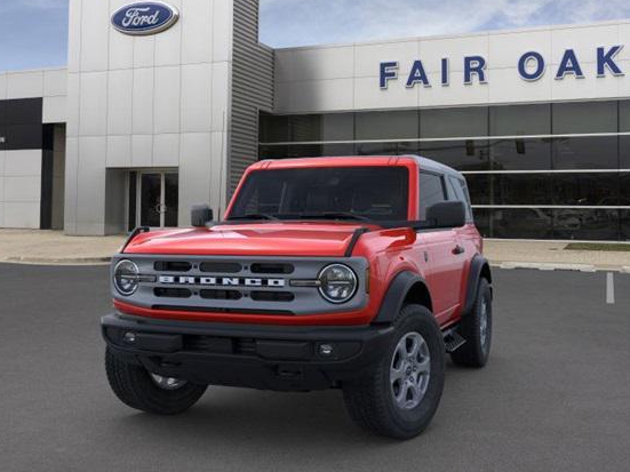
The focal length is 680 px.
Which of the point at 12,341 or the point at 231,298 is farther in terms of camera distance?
the point at 12,341

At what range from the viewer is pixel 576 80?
2304 cm

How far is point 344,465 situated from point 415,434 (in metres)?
0.62

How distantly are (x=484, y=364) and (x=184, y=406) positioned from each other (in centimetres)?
287

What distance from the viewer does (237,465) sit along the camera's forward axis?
3771 mm

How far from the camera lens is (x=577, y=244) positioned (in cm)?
2283

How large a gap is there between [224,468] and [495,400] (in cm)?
230

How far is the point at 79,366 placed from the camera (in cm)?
621

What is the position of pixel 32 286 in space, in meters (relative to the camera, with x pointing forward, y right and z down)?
(12.15, -5.02, 0.89)

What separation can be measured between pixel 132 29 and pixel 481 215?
14.6m

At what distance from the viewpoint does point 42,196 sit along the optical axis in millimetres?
31594

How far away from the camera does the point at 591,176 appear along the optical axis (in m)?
23.2

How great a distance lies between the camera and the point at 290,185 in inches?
213

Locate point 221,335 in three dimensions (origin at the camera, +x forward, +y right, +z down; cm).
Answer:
(378, -52, 55)

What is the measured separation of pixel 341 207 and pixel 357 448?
185 centimetres

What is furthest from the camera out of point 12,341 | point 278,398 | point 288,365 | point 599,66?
point 599,66

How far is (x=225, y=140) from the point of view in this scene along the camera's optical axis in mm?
23811

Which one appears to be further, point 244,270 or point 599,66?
point 599,66

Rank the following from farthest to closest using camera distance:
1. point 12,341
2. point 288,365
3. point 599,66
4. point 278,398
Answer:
point 599,66
point 12,341
point 278,398
point 288,365

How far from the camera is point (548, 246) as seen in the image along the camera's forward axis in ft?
73.2

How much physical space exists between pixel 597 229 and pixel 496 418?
20.6 meters

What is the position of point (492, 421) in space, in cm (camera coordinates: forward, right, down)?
(458, 119, 124)

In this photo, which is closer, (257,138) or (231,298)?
(231,298)
